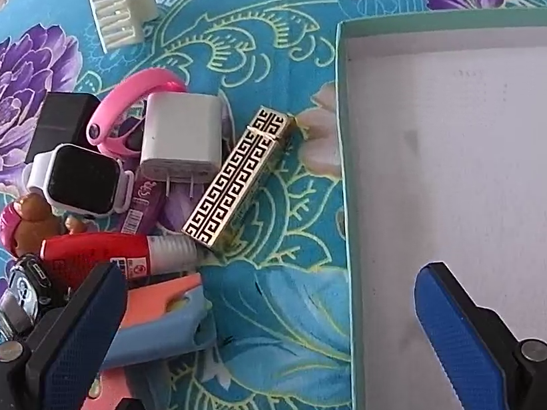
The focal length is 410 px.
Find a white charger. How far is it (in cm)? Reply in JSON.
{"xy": [182, 124], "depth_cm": 20.9}
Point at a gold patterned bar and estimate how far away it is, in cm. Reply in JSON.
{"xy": [223, 203], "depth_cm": 19.8}
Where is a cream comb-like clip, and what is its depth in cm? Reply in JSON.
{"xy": [120, 13], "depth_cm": 25.2}
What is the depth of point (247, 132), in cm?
21.4
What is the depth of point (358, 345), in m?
0.140
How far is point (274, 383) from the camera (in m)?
0.159
